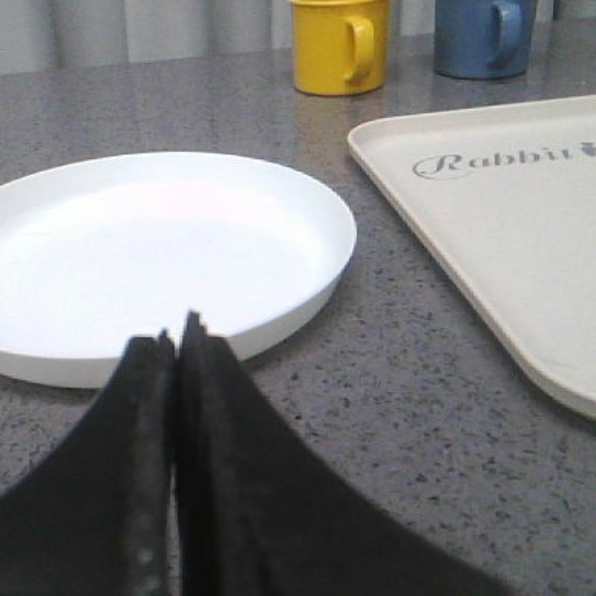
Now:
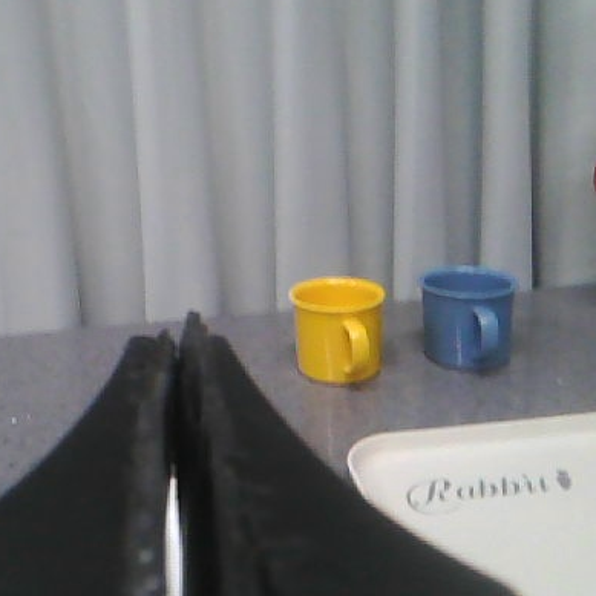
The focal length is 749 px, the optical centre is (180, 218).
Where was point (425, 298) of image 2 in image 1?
[439, 2]
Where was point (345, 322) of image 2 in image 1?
[349, 18]
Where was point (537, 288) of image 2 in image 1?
[557, 20]
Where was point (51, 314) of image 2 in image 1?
[24, 53]
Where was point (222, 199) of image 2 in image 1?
out of view
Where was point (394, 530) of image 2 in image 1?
on the gripper
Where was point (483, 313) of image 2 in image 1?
[505, 5]
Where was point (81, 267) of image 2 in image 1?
out of view
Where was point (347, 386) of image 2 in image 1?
[347, 96]
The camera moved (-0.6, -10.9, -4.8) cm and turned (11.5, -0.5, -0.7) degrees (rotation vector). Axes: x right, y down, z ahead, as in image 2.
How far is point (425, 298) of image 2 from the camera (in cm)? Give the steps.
Same point in image 1: (439, 2)
Lens distortion: small
Corrected for the turn = (439, 2) rotated by (-11.5, 0.5, 0.7) degrees = (439, 161)
Shift in y = 161 - 298 = -137 px
Pixels from centre = 161 - 218 = -57 px
Depth = (focal length · move down - pixels from centre · move ahead) / shift = (749 · (-10.9) - (-57) · (-4.8)) / (-137) = (-8164.1 - 273.6) / (-137) = -8437.7 / (-137) = 61.6 cm
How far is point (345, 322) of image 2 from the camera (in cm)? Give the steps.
Same point in image 1: (349, 18)
Lens distortion: small
Corrected for the turn = (349, 18) rotated by (-11.5, 0.5, 0.7) degrees = (352, 175)
Shift in y = 175 - 322 = -147 px
Pixels from centre = 175 - 218 = -43 px
Depth = (focal length · move down - pixels from centre · move ahead) / shift = (749 · (-10.9) - (-43) · (-4.8)) / (-147) = (-8164.1 - 206.4) / (-147) = -8370.5 / (-147) = 56.9 cm
